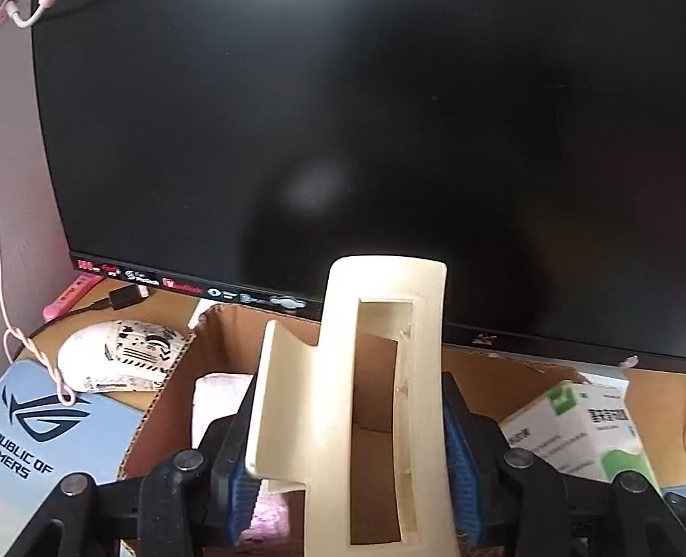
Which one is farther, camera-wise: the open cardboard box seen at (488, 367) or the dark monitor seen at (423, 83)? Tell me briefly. The open cardboard box, I'd say.
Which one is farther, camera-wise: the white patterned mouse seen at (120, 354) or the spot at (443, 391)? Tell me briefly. The white patterned mouse seen at (120, 354), I'd say.
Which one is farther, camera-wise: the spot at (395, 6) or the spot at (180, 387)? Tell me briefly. The spot at (180, 387), I'd say.
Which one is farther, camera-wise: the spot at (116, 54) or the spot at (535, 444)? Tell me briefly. The spot at (116, 54), I'd say.
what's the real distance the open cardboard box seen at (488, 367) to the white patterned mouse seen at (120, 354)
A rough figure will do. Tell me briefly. Around 10 inches, point to point.
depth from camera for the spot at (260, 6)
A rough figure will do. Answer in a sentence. The camera is 6 inches from the spot at (260, 6).
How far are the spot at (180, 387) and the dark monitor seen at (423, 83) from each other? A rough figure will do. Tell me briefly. Straight line: 7 inches.
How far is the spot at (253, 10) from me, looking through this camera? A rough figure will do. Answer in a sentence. I'd estimate 6 inches.
